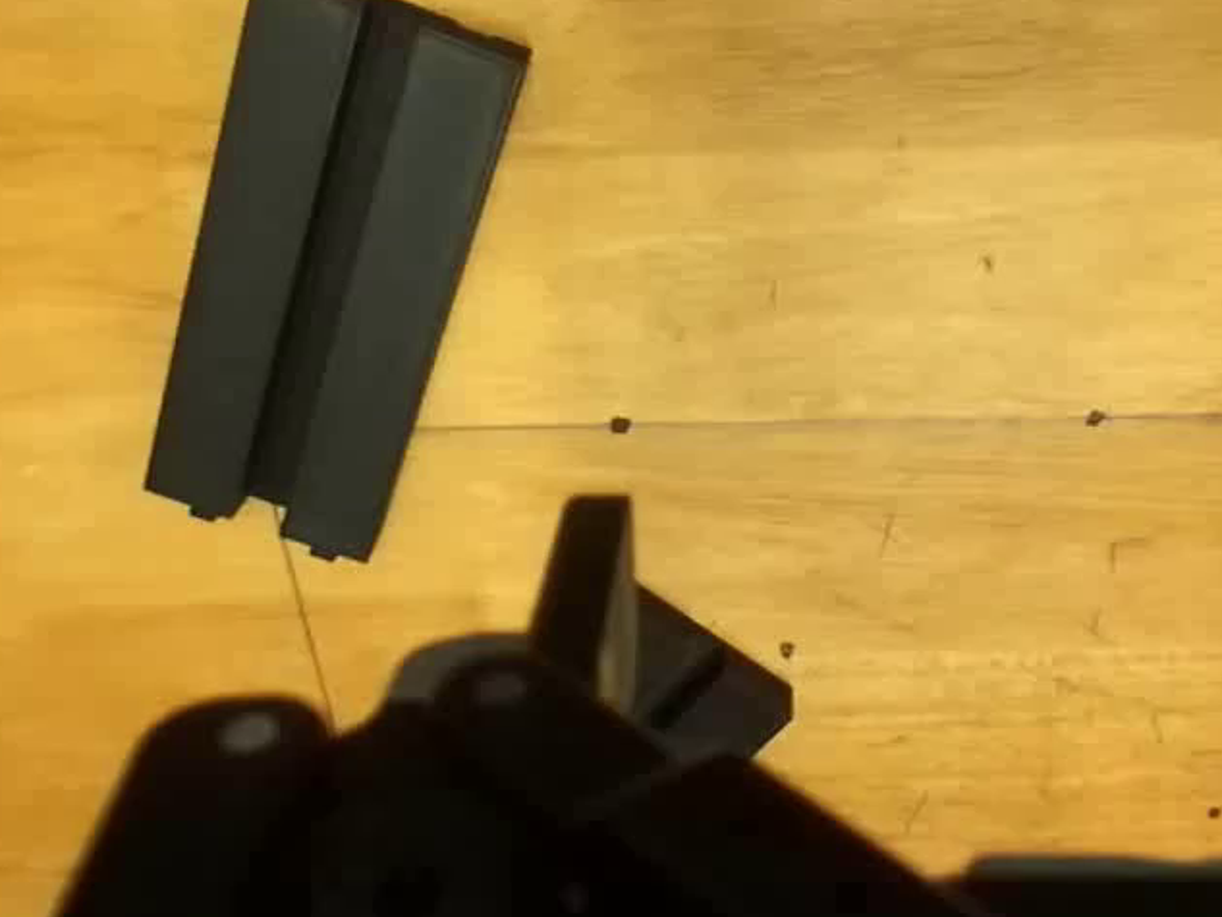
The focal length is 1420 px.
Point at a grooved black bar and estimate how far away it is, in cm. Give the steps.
Position in the image: (302, 10)
Opposite edges: (201, 227), (300, 252)
Apparent size = sqrt((300 - 201)^2 + (252 - 227)^2) = 102 px
Physical size: about 2.5 cm
Depth = focal length * physical size / apparent size = 1420 * 2.5 / 102 = 34.8 cm
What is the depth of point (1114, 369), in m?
0.372
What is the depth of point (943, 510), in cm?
39.5
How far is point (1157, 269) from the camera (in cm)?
35.9
